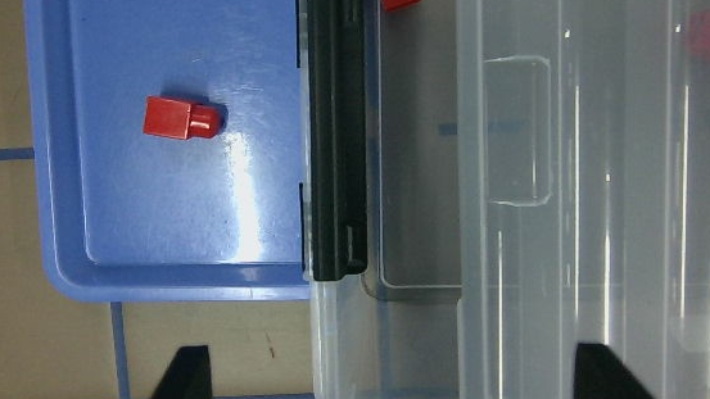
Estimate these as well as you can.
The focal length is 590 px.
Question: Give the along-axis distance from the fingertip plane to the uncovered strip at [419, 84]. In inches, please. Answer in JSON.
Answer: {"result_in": 13.8}

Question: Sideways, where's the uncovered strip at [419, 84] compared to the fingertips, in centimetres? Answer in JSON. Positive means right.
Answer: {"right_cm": 4.6}

